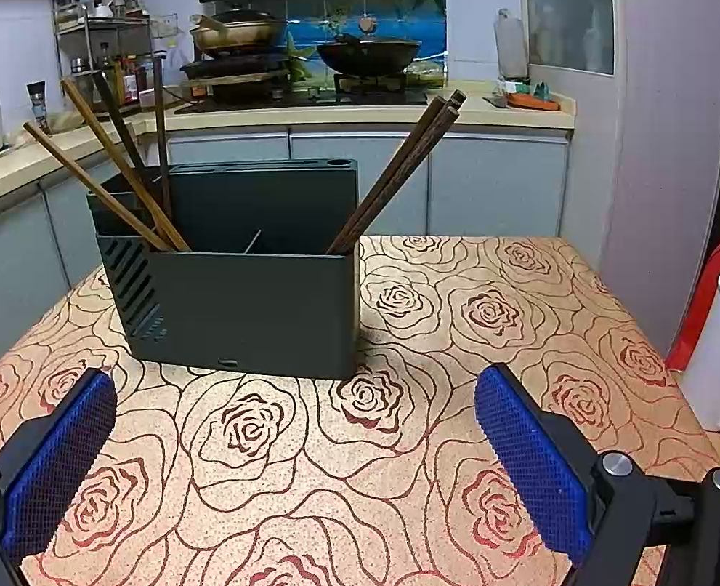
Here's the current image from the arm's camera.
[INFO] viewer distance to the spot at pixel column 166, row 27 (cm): 142.8
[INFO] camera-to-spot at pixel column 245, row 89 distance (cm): 122.7
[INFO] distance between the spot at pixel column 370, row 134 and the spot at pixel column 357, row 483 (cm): 96.2
